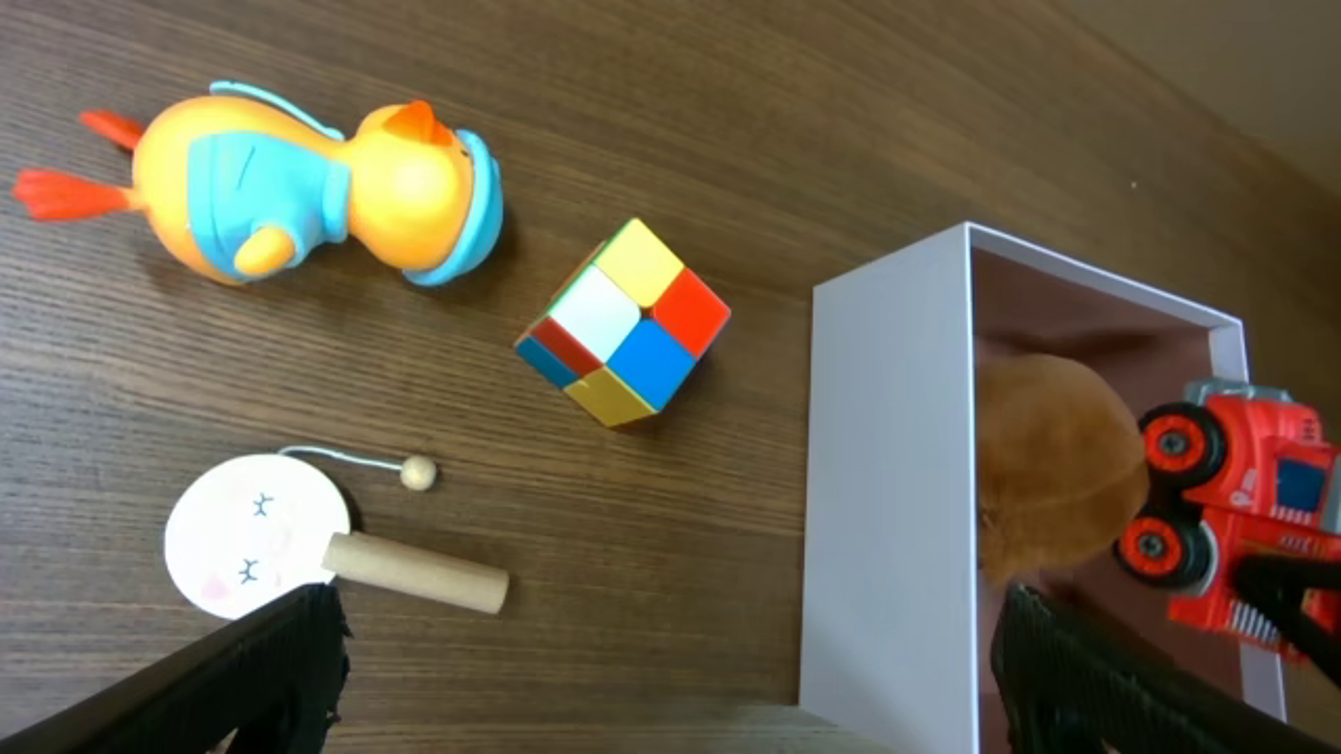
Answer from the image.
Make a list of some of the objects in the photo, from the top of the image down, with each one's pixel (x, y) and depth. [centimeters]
1. yellow blue toy duck: [235, 181]; 18.4 cm
2. colorful puzzle cube: [631, 323]; 23.1 cm
3. brown plush toy: [1063, 472]; 27.3 cm
4. wooden rattle drum: [252, 530]; 20.8 cm
5. white storage box: [897, 623]; 24.7 cm

